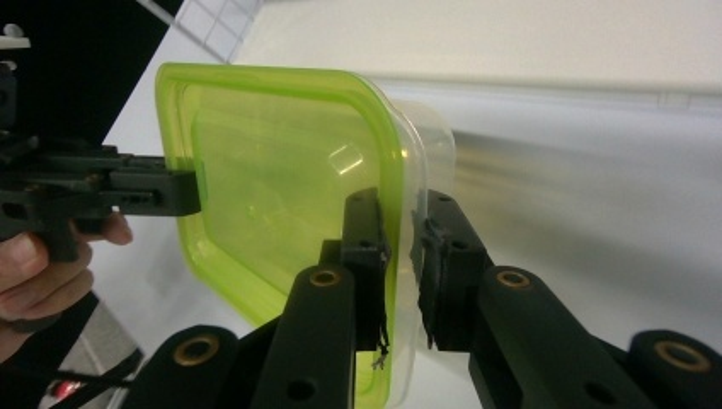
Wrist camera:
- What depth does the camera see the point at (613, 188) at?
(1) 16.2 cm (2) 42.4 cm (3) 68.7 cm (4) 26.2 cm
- 1
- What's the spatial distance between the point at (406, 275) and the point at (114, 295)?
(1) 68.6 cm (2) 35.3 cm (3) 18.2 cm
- 2
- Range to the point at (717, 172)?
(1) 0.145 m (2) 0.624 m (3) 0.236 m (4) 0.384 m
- 1
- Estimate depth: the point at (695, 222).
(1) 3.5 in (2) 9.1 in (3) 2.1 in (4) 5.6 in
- 4
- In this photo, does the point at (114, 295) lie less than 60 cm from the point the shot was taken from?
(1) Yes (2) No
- 1
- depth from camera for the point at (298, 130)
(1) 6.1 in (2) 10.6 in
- 1
